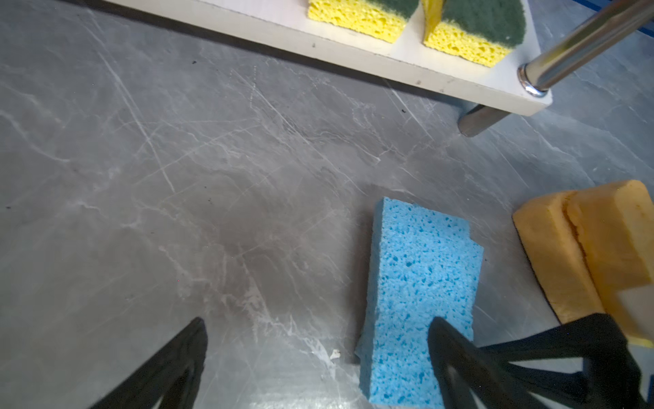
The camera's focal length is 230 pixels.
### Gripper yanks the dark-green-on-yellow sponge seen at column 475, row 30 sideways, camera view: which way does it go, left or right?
left

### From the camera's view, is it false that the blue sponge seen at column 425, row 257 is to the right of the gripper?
no

